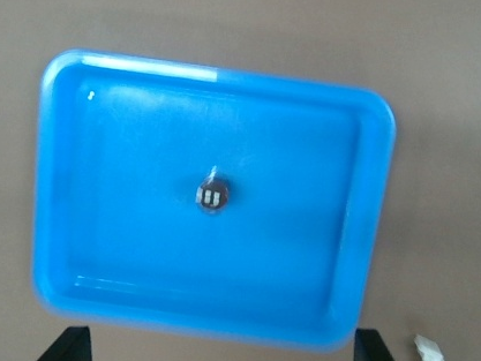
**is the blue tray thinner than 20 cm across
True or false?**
False.

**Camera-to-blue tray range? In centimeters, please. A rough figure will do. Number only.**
47

